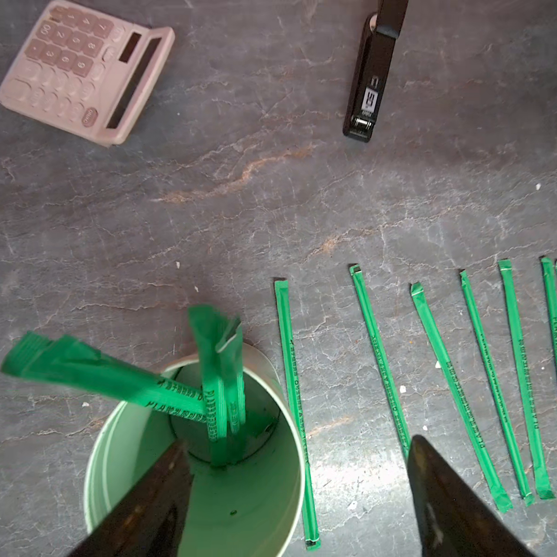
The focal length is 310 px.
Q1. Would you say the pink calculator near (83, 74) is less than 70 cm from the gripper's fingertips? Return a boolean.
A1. True

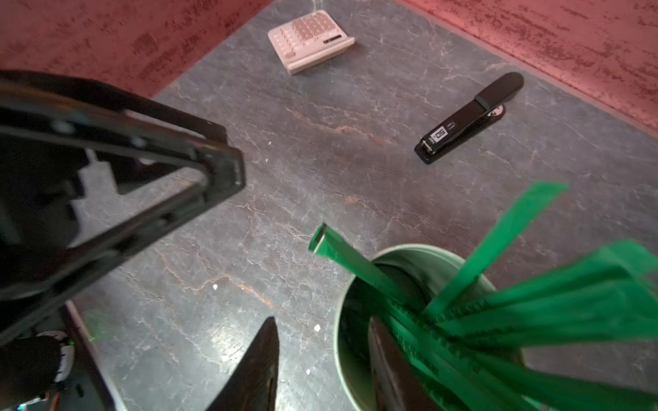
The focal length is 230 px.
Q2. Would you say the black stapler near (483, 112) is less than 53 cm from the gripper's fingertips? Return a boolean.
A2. True

